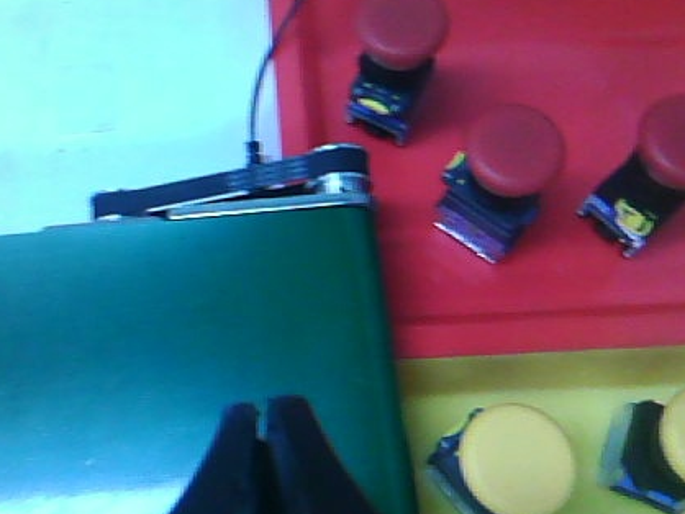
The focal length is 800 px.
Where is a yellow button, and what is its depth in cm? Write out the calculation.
Position in the image: (515, 452)
Opposite edges: (479, 500), (556, 424)
Apparent size = √((556 - 479)² + (500 - 424)²) = 108 px
True size ≈ 3.6 cm
Depth = focal length × true size / apparent size = 800 × 3.6 / 108 = 26.7 cm
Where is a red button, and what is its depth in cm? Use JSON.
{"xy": [402, 18], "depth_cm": 32.9}
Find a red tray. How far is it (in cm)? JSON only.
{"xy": [587, 18], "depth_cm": 41.6}
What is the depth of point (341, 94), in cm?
40.6
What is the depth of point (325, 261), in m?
0.301
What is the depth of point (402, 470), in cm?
27.7
